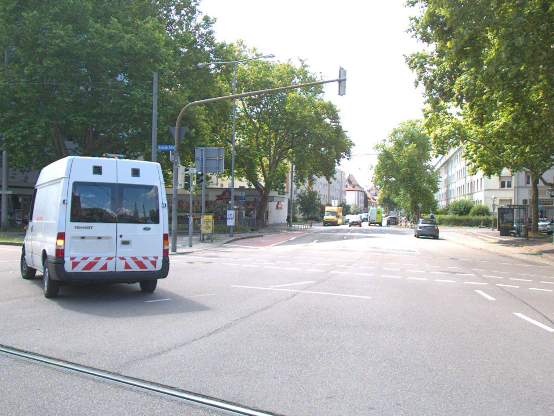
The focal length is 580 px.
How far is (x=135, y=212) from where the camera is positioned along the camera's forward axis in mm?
12274

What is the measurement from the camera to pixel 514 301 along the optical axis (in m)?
10.3

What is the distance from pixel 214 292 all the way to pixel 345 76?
1049cm

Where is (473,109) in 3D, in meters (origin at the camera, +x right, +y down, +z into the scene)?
(11.90, -5.70, 35.23)

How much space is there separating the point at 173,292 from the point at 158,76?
91.1 ft

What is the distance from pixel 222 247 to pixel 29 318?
57.9 ft

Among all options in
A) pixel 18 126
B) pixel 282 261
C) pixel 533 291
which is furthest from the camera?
pixel 18 126

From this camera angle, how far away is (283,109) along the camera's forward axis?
59272 mm

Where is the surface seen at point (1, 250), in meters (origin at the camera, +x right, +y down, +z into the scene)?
(-10.57, 1.56, 22.46)

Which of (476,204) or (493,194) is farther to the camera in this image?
(476,204)

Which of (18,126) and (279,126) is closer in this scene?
(18,126)

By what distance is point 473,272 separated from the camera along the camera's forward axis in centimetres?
1558

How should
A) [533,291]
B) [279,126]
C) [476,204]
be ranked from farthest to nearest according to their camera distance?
1. [476,204]
2. [279,126]
3. [533,291]

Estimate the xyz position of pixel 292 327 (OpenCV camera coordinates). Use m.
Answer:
(0.20, 1.50, 7.69)

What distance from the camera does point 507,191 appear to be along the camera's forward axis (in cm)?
7803

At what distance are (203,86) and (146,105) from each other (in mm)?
6278

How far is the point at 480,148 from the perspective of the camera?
50.6 m

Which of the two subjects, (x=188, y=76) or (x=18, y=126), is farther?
(x=188, y=76)

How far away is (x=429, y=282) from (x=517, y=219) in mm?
39786

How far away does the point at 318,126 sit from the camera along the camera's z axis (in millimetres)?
58351

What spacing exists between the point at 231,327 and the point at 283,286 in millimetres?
4101

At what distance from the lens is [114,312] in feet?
29.0

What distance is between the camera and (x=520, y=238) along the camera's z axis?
4034cm
